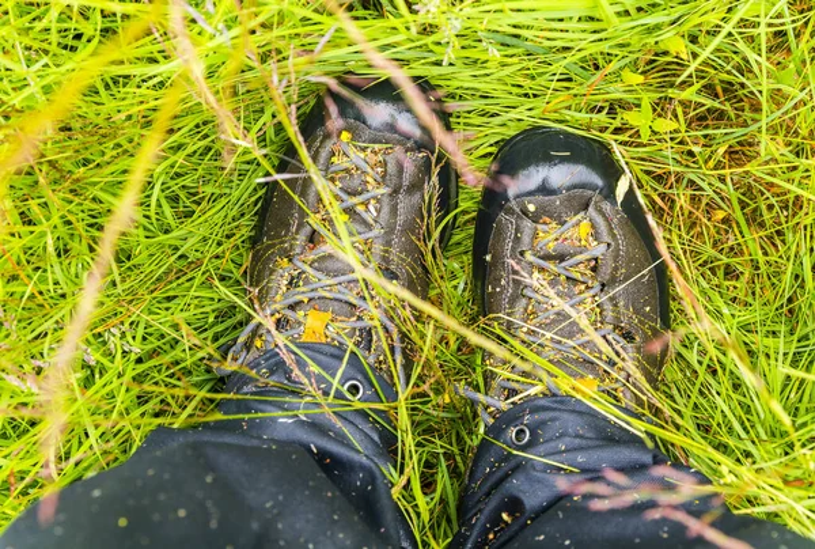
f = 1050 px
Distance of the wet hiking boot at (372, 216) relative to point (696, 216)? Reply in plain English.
Approximately 0.193 m.
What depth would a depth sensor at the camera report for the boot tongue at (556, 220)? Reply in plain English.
Roughly 0.606 m from the viewpoint.
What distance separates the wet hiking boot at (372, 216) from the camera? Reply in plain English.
Looks like 0.616 m.
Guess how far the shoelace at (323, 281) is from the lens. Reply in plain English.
Close to 0.600 m.
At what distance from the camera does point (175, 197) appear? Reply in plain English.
Around 0.622 m.
